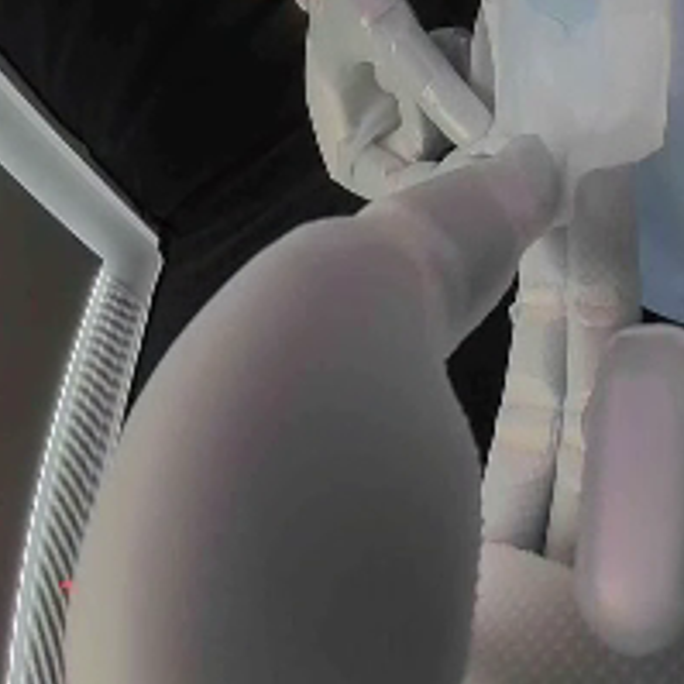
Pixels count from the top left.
[request] How far back from the lens is the spot at <218, 91>?
[reply] It's about 141 cm away.
[request] How far does the camera sit from the spot at <149, 331>?
[reply] The spot at <149, 331> sits about 176 cm away.
[request] What is the depth value of the spot at <228, 252>?
[reply] The spot at <228, 252> sits about 160 cm away.
[request] What's the z-distance of the spot at <122, 139> from the camera?
[reply] The spot at <122, 139> sits about 156 cm away.
